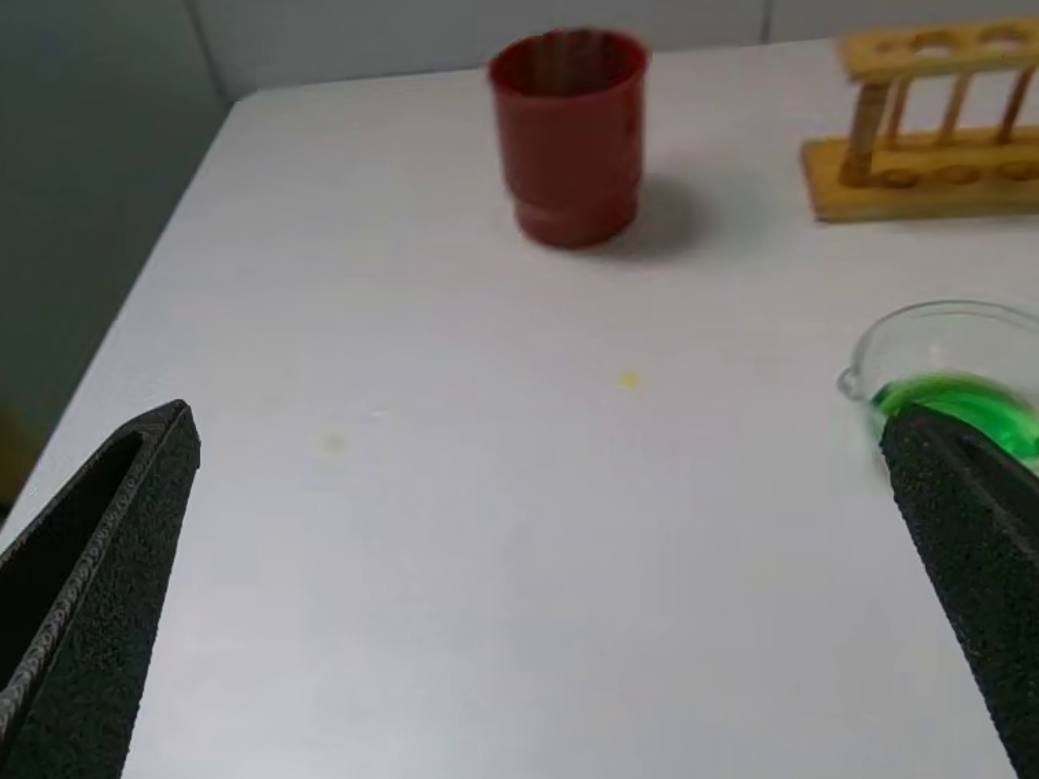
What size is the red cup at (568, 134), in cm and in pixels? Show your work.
True span ≈ 11.3 cm
Edges: (568, 32), (568, 247)
Apparent span = 247 − 32 = 215 px
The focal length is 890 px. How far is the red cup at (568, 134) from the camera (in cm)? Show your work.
Distance = focal length × true span ÷ apparent span = 890 × 11.3 ÷ 215 = 46.8 cm
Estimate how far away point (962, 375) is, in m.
0.378
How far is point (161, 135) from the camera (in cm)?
73.3
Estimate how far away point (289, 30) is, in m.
0.650
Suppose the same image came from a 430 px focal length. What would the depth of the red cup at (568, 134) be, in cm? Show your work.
Distance = focal length × true span ÷ apparent span = 430 × 11.3 ÷ 215 = 22.6 cm
